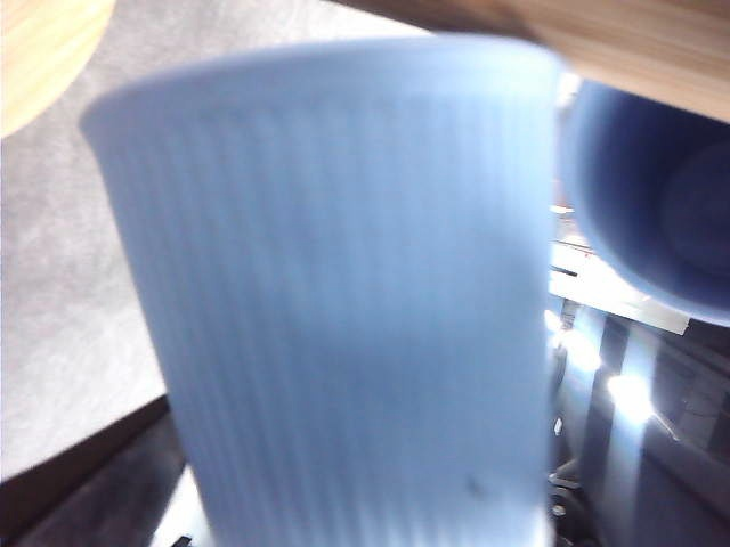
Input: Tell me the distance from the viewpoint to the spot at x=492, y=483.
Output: 0.080m, roughly.
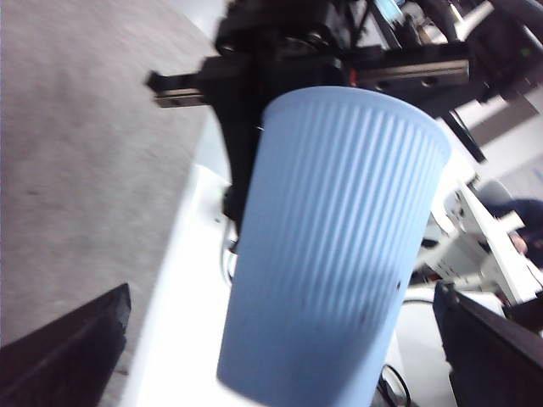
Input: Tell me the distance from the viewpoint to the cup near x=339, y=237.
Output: 0.115m, roughly.
